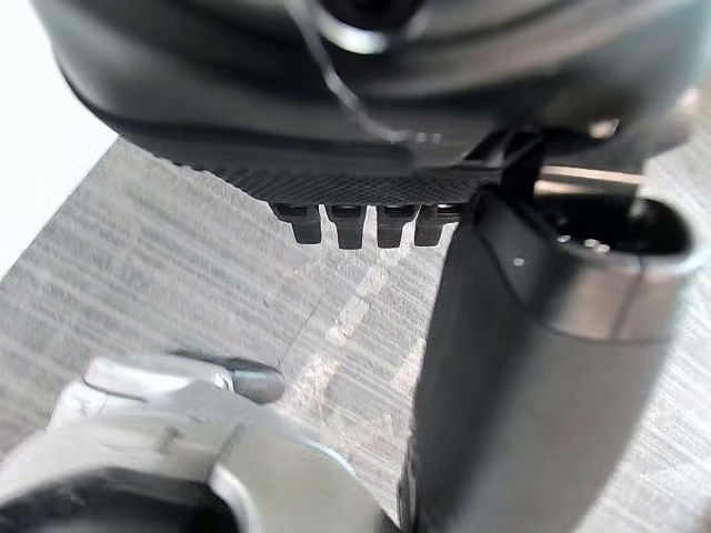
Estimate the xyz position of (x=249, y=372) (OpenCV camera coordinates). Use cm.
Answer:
(-18.3, 13.7, 49.9)

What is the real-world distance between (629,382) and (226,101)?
2.55 inches

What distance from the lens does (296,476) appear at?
0.11 meters

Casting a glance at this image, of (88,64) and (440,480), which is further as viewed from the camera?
(440,480)

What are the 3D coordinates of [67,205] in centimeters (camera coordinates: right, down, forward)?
(-46.5, -11.5, 50.4)

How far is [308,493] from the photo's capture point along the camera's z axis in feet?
0.34

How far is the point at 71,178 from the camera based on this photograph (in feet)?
1.63

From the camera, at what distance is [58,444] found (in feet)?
0.33

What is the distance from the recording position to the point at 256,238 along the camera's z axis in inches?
22.62

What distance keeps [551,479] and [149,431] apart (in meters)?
0.12

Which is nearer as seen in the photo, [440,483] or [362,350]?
[440,483]

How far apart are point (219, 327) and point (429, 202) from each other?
1.803ft

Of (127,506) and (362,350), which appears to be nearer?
(127,506)

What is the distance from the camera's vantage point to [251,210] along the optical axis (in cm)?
57.5

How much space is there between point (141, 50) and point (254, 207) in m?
0.57

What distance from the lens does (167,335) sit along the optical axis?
0.54 meters

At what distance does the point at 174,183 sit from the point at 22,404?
0.40 metres

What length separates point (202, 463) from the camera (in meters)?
0.11

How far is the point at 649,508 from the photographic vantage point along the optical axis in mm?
782

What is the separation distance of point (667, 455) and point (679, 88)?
112.0 cm

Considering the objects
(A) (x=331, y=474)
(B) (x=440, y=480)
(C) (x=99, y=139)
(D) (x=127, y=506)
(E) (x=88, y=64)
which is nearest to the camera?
(E) (x=88, y=64)

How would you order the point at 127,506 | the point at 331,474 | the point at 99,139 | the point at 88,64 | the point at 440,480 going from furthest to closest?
the point at 99,139
the point at 331,474
the point at 127,506
the point at 440,480
the point at 88,64

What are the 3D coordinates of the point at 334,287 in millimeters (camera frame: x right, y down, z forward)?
(-67, 10, 609)
